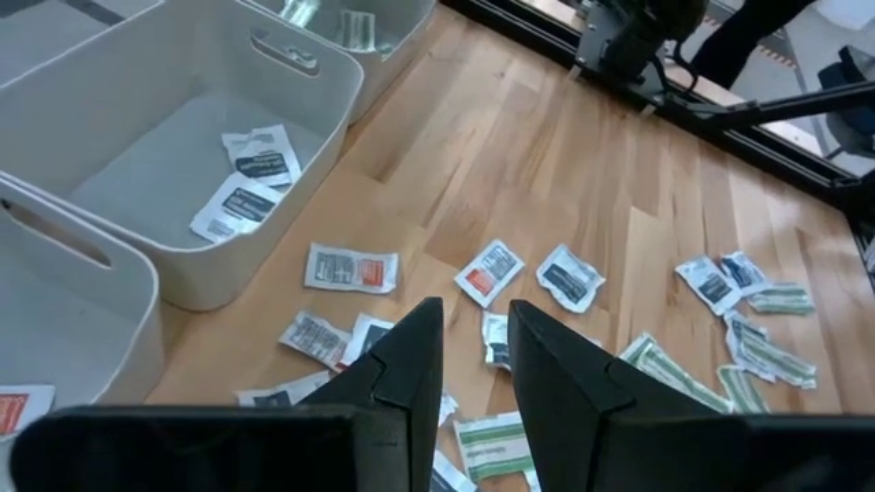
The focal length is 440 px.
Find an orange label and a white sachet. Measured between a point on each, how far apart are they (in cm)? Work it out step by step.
Orange label: pixel (369, 267), depth ≈ 31.9 cm
White sachet: pixel (342, 268), depth ≈ 31.2 cm
Difference in the image plane ≈ 1.8 cm
Depth difference = 31.9 − 31.2 = 0.7 cm
Straight-line distance = √(difference in the image plane² + depth difference²) = √(1.8² + 0.7²) = 1.9 cm
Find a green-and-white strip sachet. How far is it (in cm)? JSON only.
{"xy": [490, 436], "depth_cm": 27.6}
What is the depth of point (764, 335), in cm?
40.5
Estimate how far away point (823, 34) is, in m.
3.526
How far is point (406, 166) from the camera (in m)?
0.388
